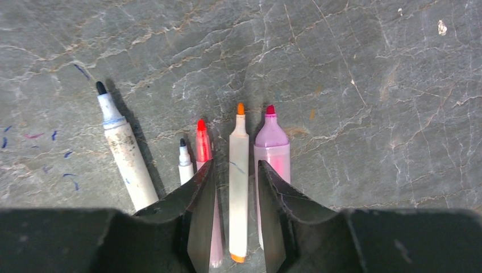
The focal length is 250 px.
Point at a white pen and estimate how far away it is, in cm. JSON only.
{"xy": [119, 135], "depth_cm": 13.9}
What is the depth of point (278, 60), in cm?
15.5
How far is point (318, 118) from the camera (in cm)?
16.8
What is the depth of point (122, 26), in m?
0.139
